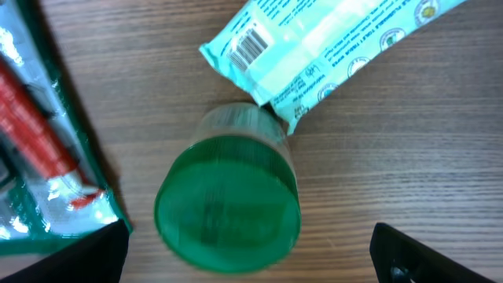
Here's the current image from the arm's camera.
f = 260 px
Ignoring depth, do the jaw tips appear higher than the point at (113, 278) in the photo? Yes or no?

Yes

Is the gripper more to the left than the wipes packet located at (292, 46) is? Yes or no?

Yes

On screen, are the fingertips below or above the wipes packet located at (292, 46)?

Below

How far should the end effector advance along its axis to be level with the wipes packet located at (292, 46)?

0.067 m

